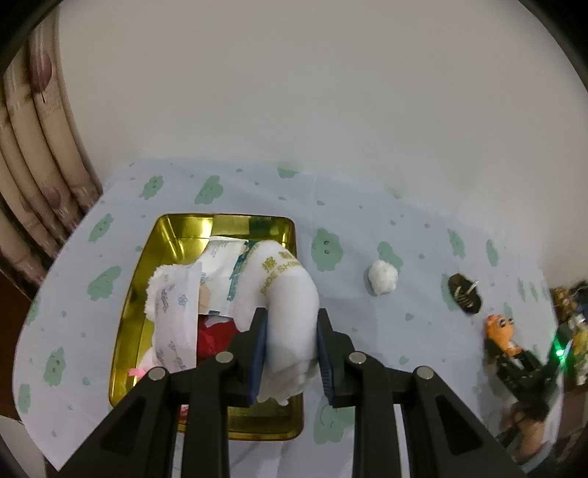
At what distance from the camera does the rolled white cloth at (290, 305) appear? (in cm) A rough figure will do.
11 centimeters
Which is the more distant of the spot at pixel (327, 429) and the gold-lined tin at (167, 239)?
the gold-lined tin at (167, 239)
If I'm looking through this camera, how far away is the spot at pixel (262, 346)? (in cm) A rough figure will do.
9 centimeters
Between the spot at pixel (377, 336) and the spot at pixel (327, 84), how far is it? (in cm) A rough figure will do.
36 centimeters
